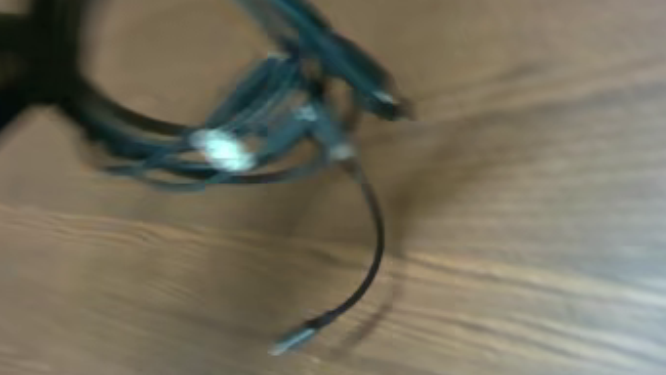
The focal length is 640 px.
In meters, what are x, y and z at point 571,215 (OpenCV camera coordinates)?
(0.133, 0.016, 0.355)

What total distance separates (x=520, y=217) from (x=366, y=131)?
130 mm

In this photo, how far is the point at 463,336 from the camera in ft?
1.251

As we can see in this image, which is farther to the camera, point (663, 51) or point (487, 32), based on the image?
point (487, 32)

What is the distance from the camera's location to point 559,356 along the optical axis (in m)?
0.345

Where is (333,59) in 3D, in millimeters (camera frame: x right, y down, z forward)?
(0, -50, 252)

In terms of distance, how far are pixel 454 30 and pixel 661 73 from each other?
0.133 meters

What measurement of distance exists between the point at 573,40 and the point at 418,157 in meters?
0.117

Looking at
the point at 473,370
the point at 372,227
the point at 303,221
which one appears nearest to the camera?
the point at 473,370

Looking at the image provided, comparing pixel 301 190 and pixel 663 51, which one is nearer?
pixel 663 51

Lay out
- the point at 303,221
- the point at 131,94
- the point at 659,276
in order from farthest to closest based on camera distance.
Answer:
the point at 131,94
the point at 303,221
the point at 659,276

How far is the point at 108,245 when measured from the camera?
625mm

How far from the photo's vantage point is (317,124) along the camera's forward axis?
26.9 centimetres

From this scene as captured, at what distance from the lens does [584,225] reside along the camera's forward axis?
35.0cm

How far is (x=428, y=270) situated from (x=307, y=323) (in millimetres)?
106

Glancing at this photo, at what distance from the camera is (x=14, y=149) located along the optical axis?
0.784 m

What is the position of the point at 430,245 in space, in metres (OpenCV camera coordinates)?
(0.062, 0.037, 0.406)

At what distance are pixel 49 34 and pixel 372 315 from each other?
268 mm

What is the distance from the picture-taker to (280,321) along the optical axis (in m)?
0.472

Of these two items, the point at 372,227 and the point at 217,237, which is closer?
the point at 372,227

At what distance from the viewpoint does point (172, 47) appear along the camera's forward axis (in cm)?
61.1

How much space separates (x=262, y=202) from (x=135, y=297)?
17.7 centimetres

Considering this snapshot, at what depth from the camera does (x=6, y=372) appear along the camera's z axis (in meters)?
0.707
